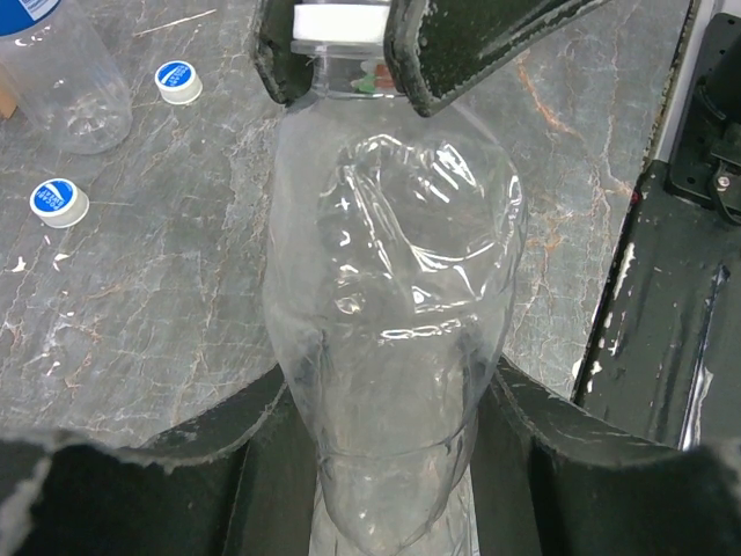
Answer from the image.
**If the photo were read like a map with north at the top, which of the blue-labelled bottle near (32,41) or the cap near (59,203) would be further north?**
the blue-labelled bottle

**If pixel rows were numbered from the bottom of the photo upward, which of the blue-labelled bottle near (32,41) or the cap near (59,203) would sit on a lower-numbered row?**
the cap

